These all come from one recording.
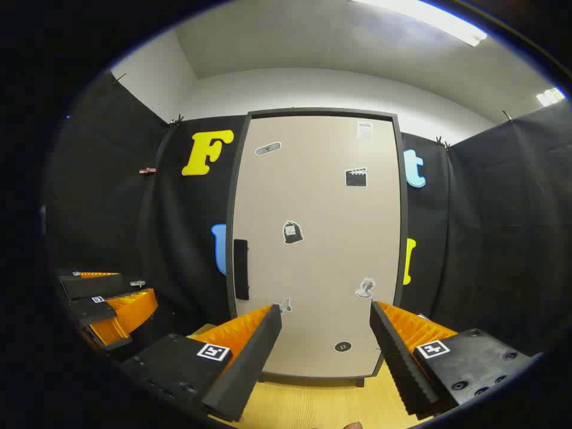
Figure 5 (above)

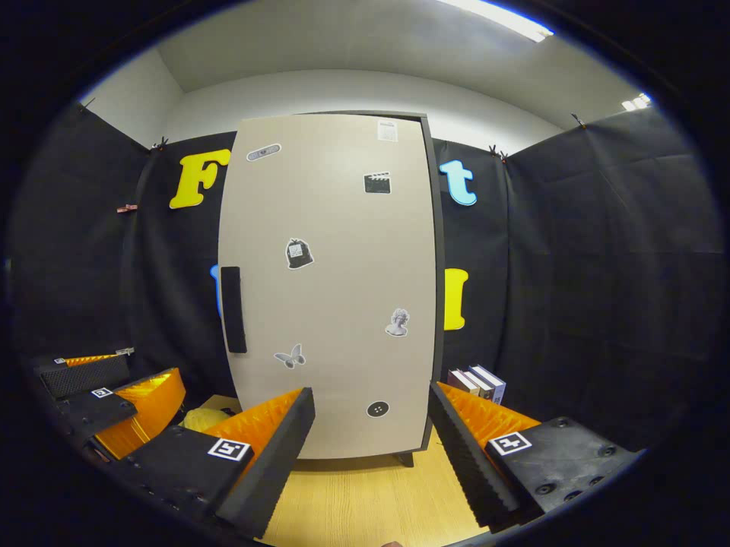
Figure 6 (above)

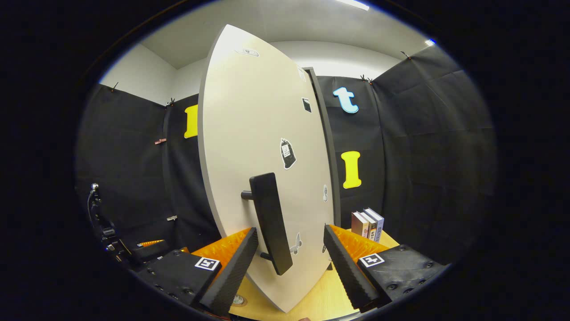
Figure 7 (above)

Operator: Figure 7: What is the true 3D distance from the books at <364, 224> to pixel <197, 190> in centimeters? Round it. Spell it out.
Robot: One hundred four centimetres
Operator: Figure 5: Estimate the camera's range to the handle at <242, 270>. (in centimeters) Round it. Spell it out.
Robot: Thirty-seven centimetres
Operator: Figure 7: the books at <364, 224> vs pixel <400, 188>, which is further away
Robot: Pixel <400, 188>
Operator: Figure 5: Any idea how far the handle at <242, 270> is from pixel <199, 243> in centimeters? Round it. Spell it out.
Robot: Sixty-one centimetres
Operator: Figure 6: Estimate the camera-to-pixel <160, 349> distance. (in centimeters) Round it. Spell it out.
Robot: Sixty-seven centimetres
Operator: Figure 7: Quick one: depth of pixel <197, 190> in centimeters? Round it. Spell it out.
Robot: Eighty-six centimetres
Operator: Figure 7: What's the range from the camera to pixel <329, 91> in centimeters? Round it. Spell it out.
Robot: Ninety-seven centimetres
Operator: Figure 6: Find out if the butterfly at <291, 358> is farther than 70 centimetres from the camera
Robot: No
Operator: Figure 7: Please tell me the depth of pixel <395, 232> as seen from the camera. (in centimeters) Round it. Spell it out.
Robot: Seventy-eight centimetres
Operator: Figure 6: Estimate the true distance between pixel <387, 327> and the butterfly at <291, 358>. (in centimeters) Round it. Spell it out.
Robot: Fifteen centimetres
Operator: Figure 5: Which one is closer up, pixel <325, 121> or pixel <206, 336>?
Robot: Pixel <206, 336>
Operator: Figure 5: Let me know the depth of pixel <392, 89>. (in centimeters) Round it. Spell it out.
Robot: One hundred twelve centimetres
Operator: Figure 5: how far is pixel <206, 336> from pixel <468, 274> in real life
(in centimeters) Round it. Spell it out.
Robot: One hundred fifteen centimetres
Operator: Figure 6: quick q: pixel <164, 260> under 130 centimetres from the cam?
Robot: Yes
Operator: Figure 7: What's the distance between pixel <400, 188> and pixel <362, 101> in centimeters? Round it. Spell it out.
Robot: Eighty-four centimetres
